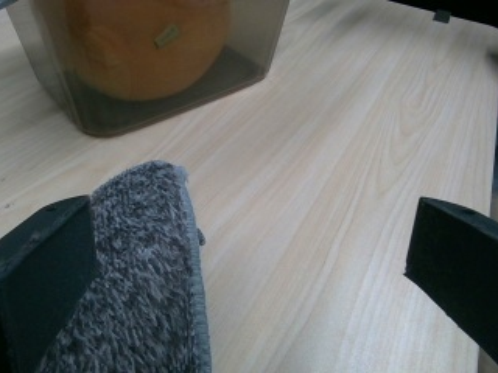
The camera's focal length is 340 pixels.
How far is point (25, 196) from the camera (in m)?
0.215
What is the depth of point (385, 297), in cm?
18.4
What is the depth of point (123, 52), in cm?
22.0
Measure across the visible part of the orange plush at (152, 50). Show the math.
Actual size: about 12.0 cm
Edge pixels: (56, 50), (220, 50)
Size in the image = 220 - 56 = 164 px
